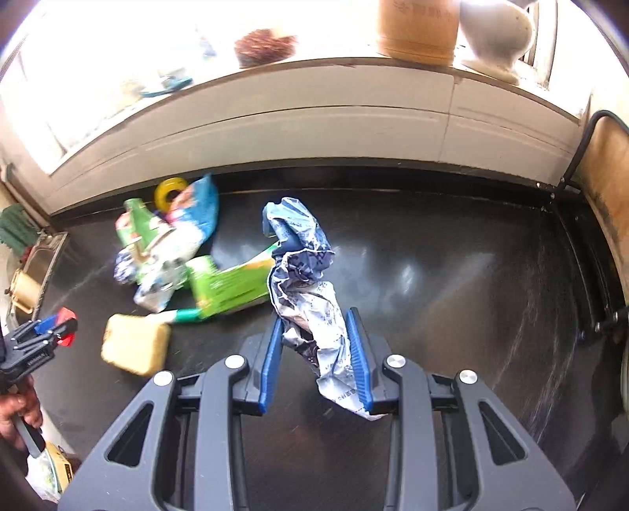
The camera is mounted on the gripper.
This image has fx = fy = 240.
Input: what is distance of point (x=380, y=376) to the camera
A) 1.5 in
B) 2.8 in
Output: B
Input: Pick the farther one: point (x=178, y=157) or point (x=417, y=150).
A) point (x=417, y=150)
B) point (x=178, y=157)
Output: B
Input: Range to point (x=471, y=175)?
A) 17.3 in
B) 10.2 in
C) 29.3 in
Output: B
